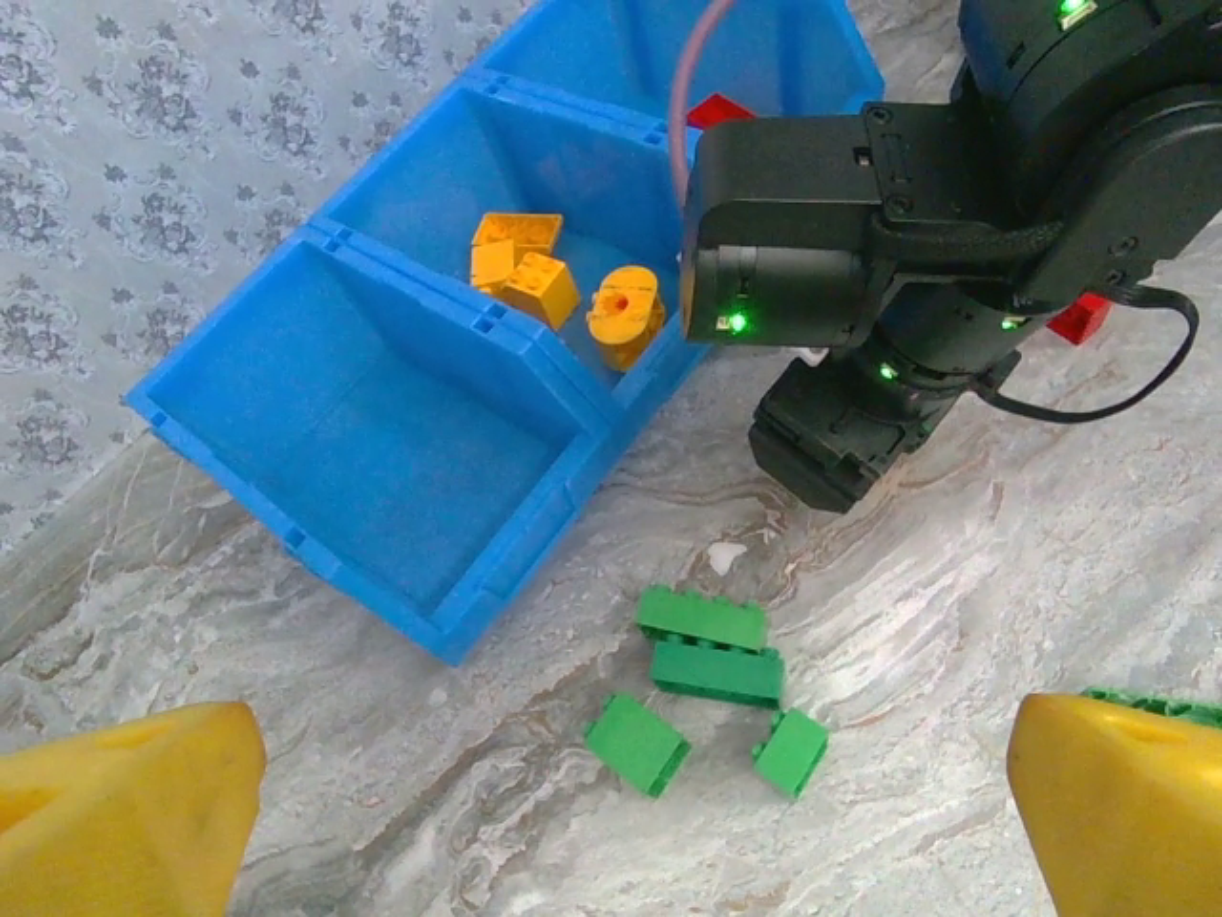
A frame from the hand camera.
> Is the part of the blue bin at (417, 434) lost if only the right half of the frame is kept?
Yes
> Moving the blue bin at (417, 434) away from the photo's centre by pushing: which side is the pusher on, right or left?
Right
